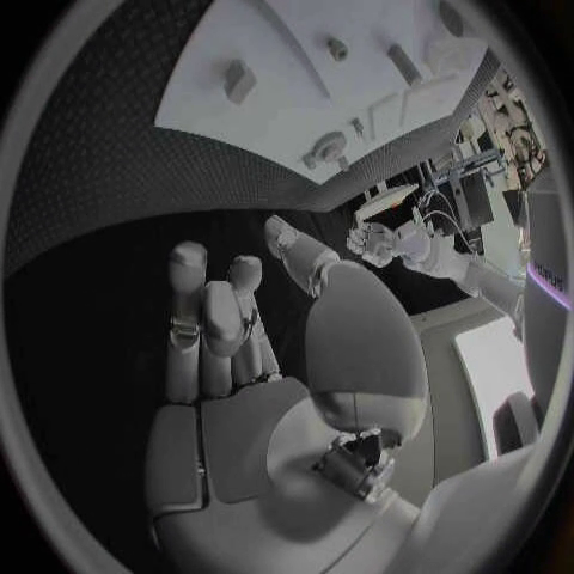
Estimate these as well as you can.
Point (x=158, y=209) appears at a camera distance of 7.2 inches.
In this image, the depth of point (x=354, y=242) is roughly 18.3 inches.
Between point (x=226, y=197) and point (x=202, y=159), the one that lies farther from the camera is point (x=226, y=197).
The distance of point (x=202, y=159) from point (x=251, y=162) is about 3.0 inches.
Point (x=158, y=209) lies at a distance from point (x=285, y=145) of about 7.8 inches.
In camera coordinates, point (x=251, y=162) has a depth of 8.2 inches.
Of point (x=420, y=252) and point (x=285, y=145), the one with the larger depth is point (x=420, y=252).
